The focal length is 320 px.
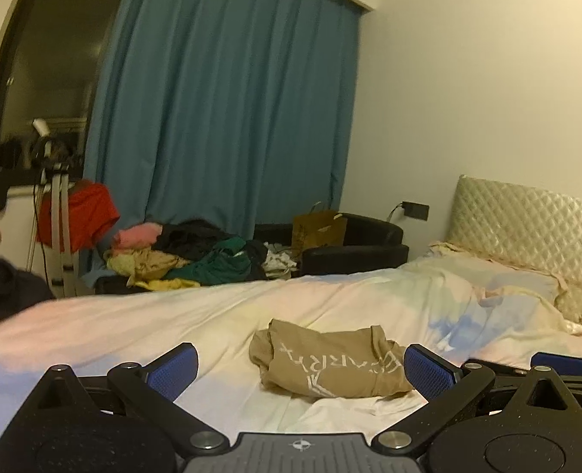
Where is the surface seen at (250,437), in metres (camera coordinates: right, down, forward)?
(-0.009, 0.041, 0.056)

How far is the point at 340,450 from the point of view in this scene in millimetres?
52

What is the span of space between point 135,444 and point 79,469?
0.01 metres

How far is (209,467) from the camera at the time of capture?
4.7 centimetres

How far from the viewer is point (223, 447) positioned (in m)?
0.05

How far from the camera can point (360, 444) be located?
53mm

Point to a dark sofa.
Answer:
(355, 245)

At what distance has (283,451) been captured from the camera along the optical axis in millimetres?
52

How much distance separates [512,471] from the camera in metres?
0.04

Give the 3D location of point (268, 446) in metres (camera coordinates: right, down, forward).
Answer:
(-0.005, 0.041, 0.054)

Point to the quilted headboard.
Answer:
(557,228)

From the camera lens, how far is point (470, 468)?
4.0 cm

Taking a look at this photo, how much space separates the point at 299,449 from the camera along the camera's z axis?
0.05m

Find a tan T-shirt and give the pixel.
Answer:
(334,368)

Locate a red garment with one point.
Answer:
[80, 219]

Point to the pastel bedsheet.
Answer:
(127,327)
